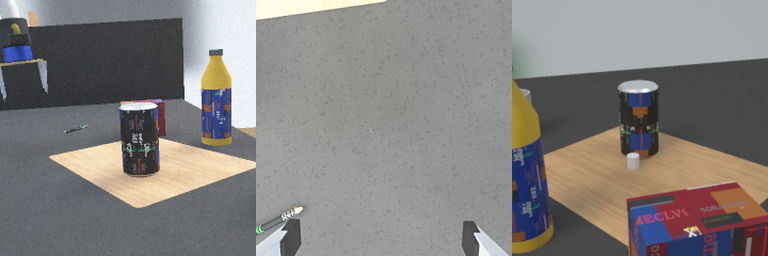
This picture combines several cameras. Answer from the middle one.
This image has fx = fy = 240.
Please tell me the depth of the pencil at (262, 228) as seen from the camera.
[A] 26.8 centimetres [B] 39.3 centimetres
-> A
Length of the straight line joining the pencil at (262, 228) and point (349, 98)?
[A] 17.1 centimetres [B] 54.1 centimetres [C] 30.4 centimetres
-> A
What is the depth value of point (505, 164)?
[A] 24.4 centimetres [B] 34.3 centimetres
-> A
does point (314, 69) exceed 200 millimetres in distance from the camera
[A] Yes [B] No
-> A
